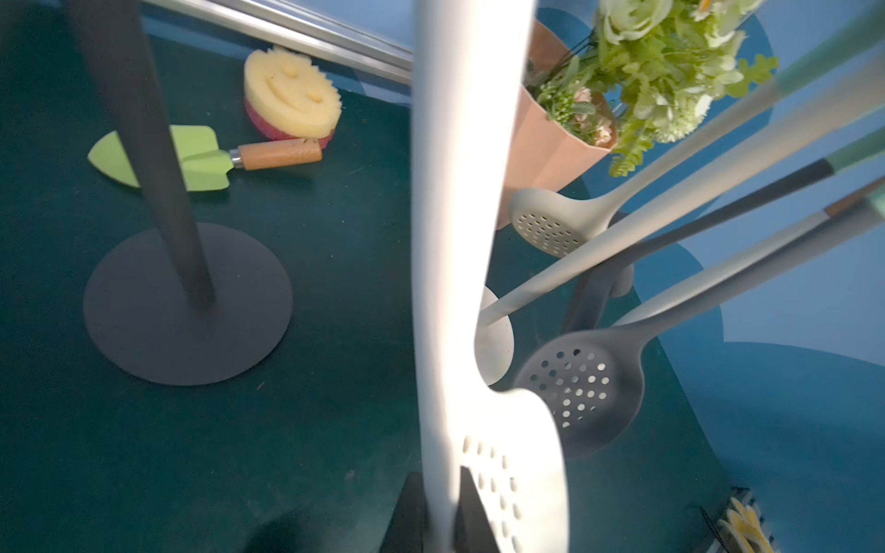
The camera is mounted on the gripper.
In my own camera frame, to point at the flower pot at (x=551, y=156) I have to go up.
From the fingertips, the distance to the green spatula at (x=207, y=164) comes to 339 mm.
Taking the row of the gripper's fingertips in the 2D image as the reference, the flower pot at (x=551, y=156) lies above it.
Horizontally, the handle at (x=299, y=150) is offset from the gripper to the left.
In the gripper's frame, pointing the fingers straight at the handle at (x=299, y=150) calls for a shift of 143 mm to the left and 72 mm up.
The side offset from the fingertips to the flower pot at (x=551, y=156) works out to 121 mm to the right.
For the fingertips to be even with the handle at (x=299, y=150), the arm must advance 291 mm.
